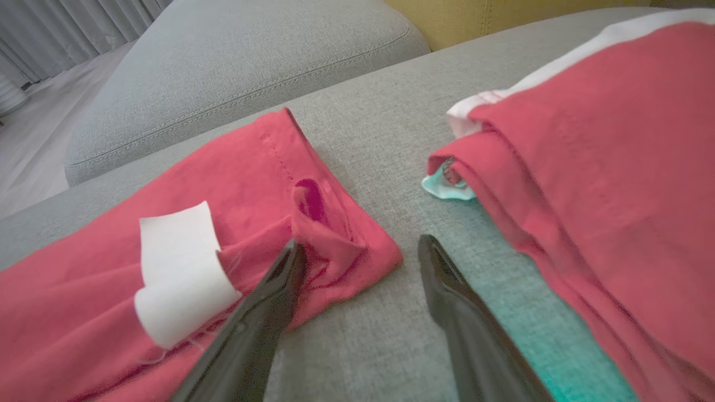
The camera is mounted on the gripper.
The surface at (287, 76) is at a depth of 34.4 cm.
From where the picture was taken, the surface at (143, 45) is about 50.3 cm away.
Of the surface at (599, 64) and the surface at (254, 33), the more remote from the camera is the surface at (254, 33).
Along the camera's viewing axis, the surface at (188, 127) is 34.0 cm out.
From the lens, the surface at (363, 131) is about 15.6 cm away.
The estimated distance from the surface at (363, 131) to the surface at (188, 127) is 29.1 cm.
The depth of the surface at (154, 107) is 34.6 cm.
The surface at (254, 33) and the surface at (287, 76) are 11.7 cm apart.
